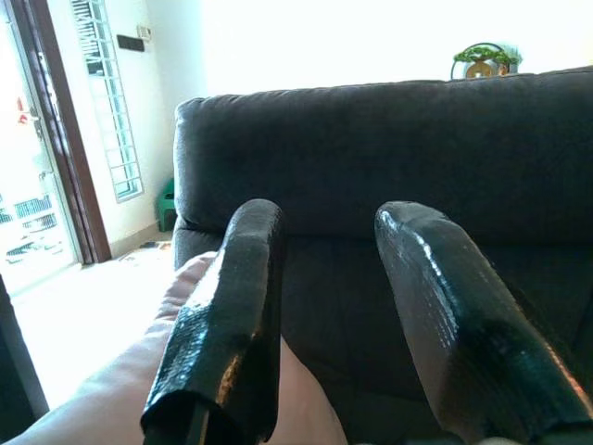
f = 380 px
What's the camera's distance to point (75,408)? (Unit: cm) It's 22 centimeters away.
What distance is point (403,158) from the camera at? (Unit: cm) It's about 44 centimeters away.
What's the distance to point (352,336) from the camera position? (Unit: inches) Roughly 18 inches.
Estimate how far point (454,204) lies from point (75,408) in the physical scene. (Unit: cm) My estimate is 40 centimeters.
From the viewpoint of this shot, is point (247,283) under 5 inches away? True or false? true
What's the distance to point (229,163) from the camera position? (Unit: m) Around 0.51 meters.
